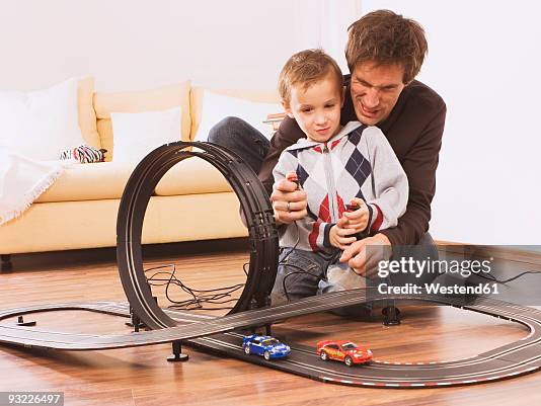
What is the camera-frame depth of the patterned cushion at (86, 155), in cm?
424.2
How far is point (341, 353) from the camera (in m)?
1.642
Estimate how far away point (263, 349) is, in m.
1.722
